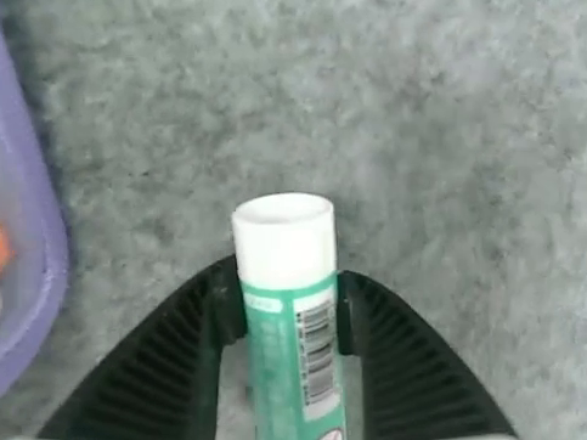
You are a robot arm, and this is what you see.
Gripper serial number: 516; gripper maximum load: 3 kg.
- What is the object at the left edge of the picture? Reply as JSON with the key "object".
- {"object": "purple-rimmed container"}
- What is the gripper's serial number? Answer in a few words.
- Serial number 516
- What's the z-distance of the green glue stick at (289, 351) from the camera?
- Approx. 11.2 centimetres.
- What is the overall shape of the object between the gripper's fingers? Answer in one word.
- Cylindrical
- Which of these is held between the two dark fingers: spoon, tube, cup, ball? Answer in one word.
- Tube
